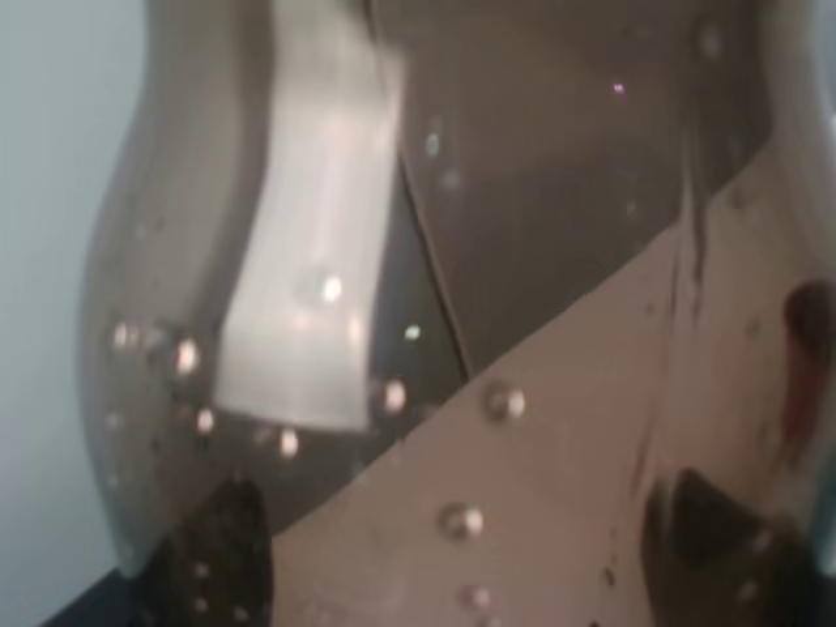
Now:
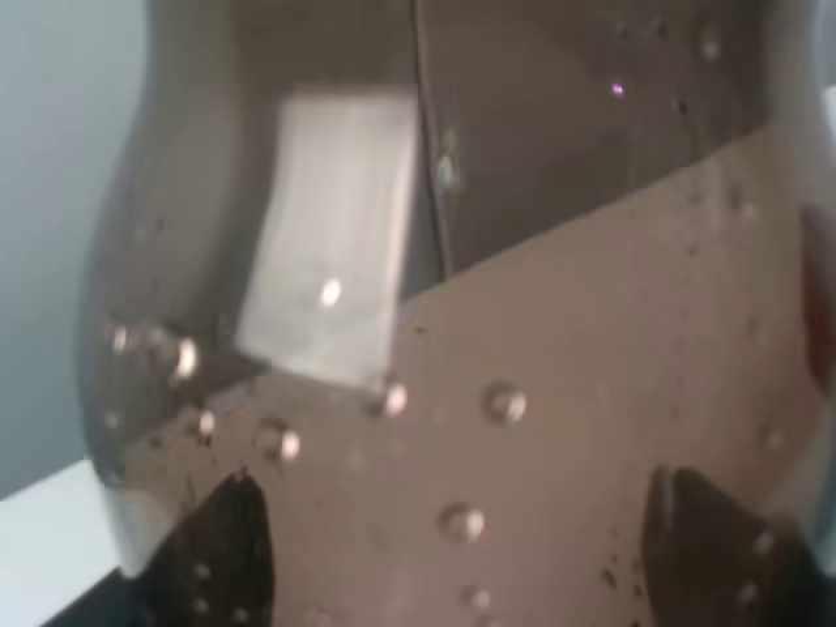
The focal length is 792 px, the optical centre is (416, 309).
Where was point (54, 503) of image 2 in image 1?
out of view
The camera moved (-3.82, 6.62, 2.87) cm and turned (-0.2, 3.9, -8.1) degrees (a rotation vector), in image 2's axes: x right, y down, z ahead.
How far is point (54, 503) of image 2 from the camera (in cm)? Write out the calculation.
Match in image 1: out of view, so can't triangulate
Estimated depth ≈ 31.8 cm
